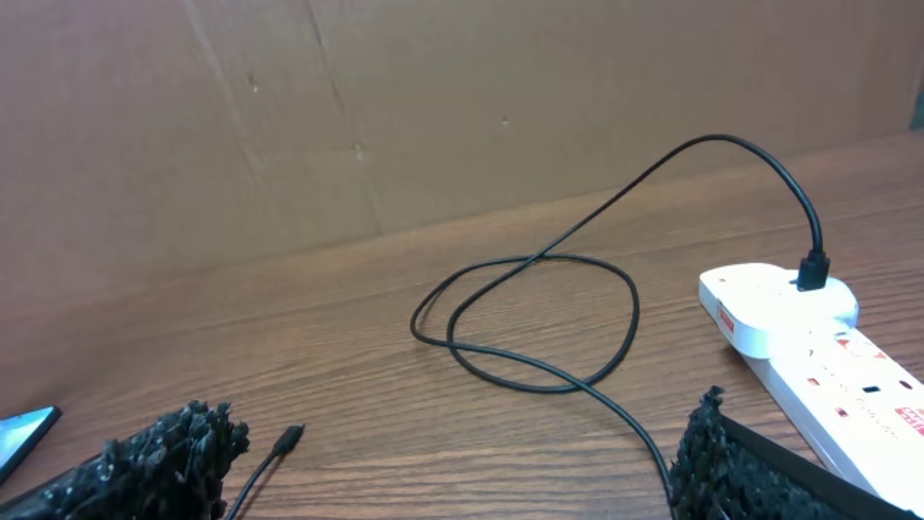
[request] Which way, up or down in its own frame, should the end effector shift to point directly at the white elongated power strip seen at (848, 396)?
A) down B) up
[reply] A)
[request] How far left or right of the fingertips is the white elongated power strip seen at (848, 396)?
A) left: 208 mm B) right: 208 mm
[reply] B)
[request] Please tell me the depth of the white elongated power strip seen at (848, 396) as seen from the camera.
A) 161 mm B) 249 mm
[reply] B)
